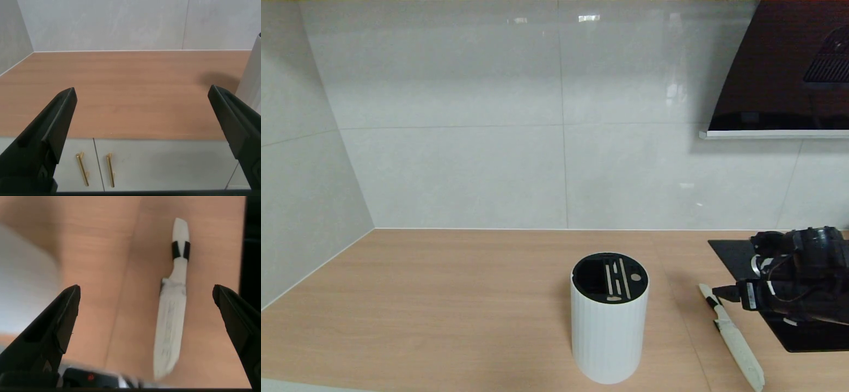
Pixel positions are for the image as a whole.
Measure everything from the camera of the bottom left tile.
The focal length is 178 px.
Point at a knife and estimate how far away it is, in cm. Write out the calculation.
Position in the image: (173, 305)
Edges: (163, 376), (182, 219)
Span in pixels = √((182 - 163)² + (376 - 219)²) = 158 px
Actual span ≈ 28.8 cm
Depth = focal length · actual span / span in pixels = 178 · 28.8 / 158 = 32.4 cm
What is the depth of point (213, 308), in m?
0.304
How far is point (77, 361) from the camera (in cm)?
30.6
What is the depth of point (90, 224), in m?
0.378
